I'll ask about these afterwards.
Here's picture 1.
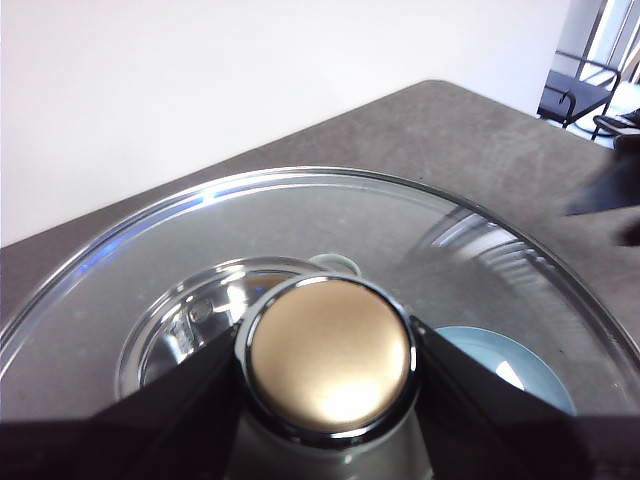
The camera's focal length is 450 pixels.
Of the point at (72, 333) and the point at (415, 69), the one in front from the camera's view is the point at (72, 333).
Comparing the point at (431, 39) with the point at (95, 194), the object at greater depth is the point at (431, 39).
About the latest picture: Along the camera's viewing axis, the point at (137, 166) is 78.6 centimeters out.
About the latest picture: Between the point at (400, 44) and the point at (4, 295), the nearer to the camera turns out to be the point at (4, 295).
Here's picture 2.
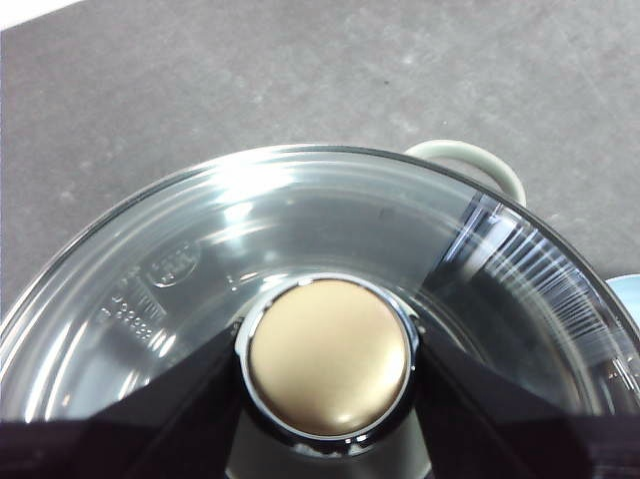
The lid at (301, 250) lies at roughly 22.9 centimeters from the camera.
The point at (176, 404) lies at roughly 8.3 centimeters from the camera.
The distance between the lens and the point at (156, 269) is 20.1 centimeters.
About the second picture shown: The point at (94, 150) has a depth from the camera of 38.2 centimeters.
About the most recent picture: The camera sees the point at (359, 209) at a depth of 22.3 centimeters.
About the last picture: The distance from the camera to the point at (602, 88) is 43.5 centimeters.
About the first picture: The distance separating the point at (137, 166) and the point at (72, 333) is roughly 67.4 centimeters.
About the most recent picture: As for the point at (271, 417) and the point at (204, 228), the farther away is the point at (204, 228).
